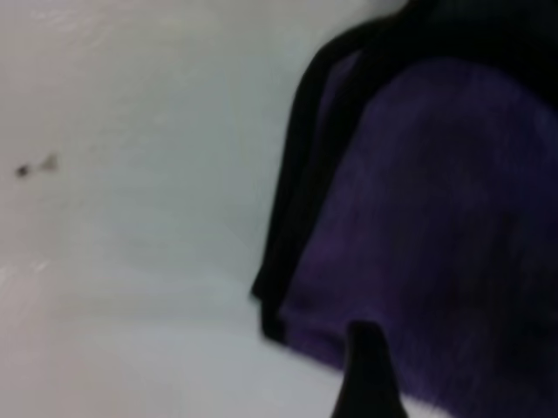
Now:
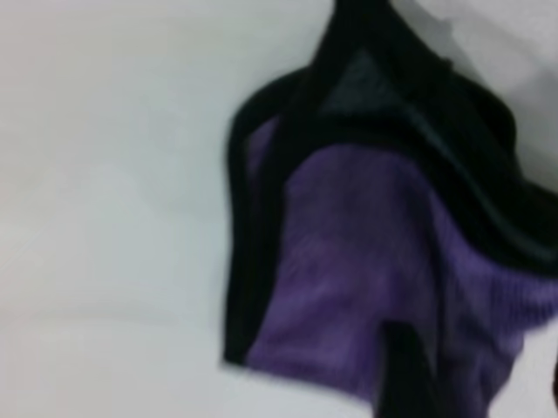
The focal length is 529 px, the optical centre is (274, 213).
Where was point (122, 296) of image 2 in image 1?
[198, 314]
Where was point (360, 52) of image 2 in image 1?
out of view
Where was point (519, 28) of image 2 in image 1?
out of view
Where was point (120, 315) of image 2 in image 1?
[189, 338]
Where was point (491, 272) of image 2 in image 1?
out of view
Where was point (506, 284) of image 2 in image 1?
out of view
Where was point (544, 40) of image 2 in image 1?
out of view
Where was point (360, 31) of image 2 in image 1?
out of view
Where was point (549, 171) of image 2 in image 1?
out of view
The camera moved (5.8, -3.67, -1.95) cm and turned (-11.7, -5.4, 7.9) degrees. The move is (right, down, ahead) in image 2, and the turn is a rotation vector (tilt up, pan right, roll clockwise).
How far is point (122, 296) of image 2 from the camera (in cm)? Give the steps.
In image 1: (198, 314)
Lens distortion: small
Without the rotation = (198, 314) rotated by (11.7, 5.4, -7.9) degrees = (256, 210)
Disparity in x = 256 - 122 = 134 px
Pixels from centre = 256 - 274 = -18 px
Depth = (focal length * move right - pixels from centre * move ahead) / disparity = (529 * 5.8 - (-18) * (-1.95)) / 134 = (3068.2 - 35.1) / 134 = 3033.1 / 134 = 22.6 cm
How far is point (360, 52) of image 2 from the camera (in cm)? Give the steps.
In image 1: out of view, so can't triangulate
Depth by eye ≈ 13.9 cm
